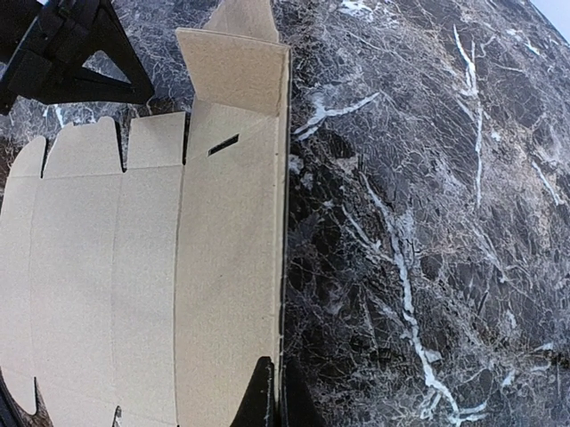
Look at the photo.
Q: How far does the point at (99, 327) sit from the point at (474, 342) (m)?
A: I get 0.261 metres.
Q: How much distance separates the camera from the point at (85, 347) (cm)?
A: The camera is 18.1 centimetres from the point at (85, 347).
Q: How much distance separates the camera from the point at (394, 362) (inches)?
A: That's 6.6 inches.
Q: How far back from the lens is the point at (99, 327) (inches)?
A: Roughly 7.2 inches.
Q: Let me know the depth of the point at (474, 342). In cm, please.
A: Approximately 16.4 centimetres.
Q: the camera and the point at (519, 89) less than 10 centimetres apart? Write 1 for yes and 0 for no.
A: 0
